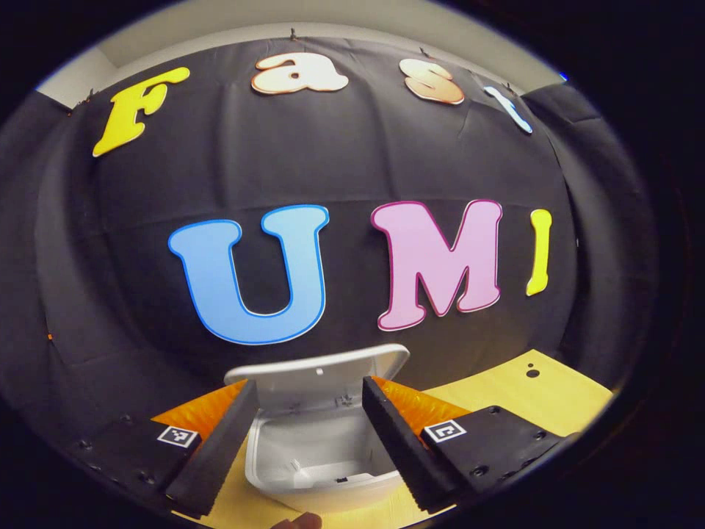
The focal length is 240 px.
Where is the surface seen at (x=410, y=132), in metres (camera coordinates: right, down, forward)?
(0.151, -0.346, 0.461)

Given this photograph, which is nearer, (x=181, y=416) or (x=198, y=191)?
(x=181, y=416)

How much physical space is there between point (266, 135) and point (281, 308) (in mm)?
421

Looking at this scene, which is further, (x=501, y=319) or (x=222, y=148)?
(x=501, y=319)

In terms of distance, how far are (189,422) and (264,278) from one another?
0.399 m

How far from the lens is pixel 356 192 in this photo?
455 mm

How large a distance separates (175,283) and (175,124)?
0.441 metres

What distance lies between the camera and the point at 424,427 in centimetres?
7.0

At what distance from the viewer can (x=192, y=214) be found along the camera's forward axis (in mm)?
386

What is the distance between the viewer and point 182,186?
1.222 ft

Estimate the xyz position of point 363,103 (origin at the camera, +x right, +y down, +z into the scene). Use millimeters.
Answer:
(49, -425, 433)

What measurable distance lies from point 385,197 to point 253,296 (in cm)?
35.6

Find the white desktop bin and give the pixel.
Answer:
(314, 452)

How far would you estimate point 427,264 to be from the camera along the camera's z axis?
500 millimetres

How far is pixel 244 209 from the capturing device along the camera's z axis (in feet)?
1.361

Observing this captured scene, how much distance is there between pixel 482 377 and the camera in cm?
65.1

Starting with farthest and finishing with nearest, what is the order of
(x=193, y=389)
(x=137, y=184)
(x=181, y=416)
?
(x=193, y=389) > (x=137, y=184) > (x=181, y=416)

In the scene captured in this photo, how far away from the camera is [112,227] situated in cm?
33.3
